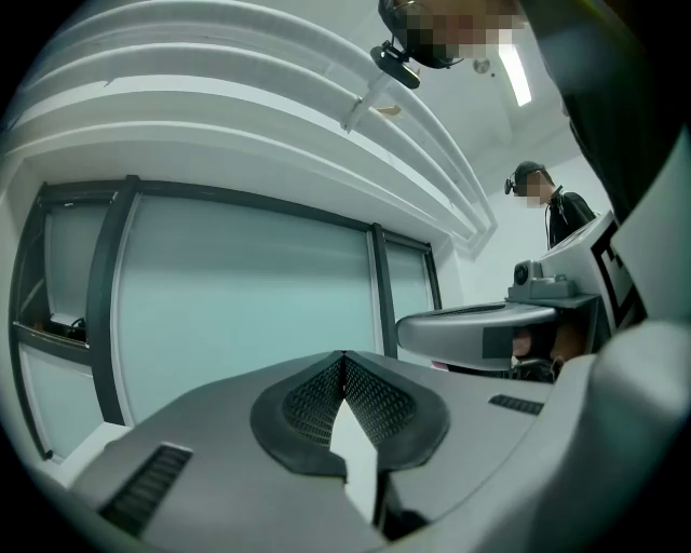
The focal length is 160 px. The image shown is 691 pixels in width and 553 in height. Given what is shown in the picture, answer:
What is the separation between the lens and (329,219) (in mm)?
1119

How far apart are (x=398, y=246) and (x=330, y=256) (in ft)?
2.53

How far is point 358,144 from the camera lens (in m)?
0.80

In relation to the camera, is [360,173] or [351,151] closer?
[351,151]

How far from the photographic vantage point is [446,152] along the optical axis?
788 mm

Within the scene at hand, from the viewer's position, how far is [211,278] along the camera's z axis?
683 mm

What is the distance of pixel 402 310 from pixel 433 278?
2.119ft

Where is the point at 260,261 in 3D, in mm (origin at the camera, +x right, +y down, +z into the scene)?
(-466, -74, 843)

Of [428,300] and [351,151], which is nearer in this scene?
[351,151]

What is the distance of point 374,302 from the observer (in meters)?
1.20

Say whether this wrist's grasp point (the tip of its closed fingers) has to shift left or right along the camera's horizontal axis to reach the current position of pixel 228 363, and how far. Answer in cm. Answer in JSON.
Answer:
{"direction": "left", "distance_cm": 57.9}

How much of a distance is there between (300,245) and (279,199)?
12.54 inches

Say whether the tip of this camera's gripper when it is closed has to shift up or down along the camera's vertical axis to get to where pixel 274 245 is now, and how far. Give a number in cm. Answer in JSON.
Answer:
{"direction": "up", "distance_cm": 22.7}

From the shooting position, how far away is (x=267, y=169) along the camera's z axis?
667 mm

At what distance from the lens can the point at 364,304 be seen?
46.11 inches

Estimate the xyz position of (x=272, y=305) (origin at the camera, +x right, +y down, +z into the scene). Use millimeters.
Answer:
(-391, 161, 831)

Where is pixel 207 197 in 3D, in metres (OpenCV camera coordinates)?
(-0.761, -0.435, 0.696)

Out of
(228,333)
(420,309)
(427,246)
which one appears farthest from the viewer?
(427,246)

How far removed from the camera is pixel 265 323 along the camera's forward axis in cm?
79.0

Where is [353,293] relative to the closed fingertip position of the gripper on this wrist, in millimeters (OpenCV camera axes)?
(52, 73, 1028)

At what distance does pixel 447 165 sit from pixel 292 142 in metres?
1.18

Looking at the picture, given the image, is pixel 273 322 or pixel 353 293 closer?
pixel 273 322

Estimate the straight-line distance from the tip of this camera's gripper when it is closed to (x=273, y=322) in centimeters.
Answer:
82.8

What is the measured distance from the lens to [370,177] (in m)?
1.01

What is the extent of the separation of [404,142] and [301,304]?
1114 mm

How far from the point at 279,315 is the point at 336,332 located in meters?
0.37

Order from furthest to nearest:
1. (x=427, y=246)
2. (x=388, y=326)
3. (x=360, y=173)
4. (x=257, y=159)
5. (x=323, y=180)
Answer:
(x=427, y=246) > (x=388, y=326) > (x=360, y=173) > (x=323, y=180) > (x=257, y=159)
